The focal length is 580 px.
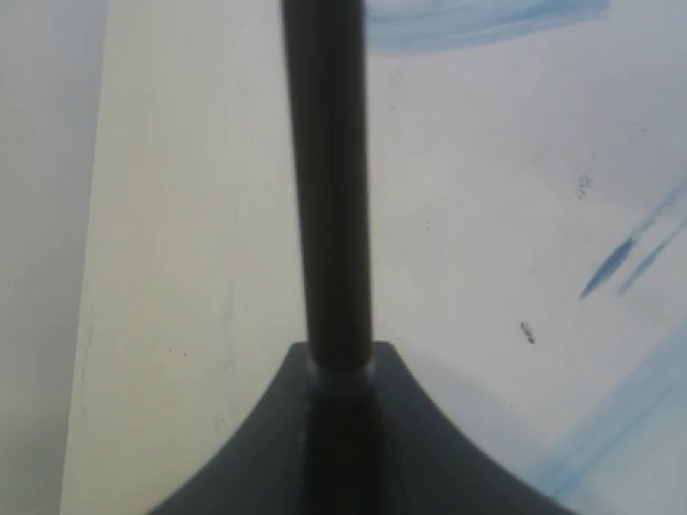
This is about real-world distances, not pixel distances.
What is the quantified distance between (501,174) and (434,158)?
0.097 feet

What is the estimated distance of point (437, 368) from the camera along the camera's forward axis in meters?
0.21

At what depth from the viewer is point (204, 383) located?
0.35 m

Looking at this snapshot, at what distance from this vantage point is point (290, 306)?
0.931ft

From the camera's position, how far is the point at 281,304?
0.947ft

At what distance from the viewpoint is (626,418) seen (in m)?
0.16

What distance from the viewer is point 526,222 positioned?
18.5 cm

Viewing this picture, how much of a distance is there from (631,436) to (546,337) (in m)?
0.03

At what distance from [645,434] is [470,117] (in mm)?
110

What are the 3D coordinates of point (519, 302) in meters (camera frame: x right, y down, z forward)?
(0.056, 0.014, 0.188)

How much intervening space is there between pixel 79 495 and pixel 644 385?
21.07 inches

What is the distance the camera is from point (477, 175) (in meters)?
0.20

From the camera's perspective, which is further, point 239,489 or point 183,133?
point 183,133

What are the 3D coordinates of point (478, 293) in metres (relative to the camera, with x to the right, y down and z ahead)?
(0.046, 0.012, 0.199)

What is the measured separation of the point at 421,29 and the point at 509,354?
0.402 ft

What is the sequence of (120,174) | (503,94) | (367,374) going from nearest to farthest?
(367,374) → (503,94) → (120,174)

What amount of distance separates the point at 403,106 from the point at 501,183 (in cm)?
5.5

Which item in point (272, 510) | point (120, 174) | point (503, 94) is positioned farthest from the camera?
point (120, 174)

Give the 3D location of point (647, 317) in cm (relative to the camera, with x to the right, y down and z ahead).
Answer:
(8.1, 1.6, 15.9)

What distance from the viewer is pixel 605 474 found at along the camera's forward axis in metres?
0.17

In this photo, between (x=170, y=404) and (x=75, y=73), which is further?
(x=75, y=73)

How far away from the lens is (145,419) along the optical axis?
42.2cm

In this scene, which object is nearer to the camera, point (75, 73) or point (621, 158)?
point (621, 158)
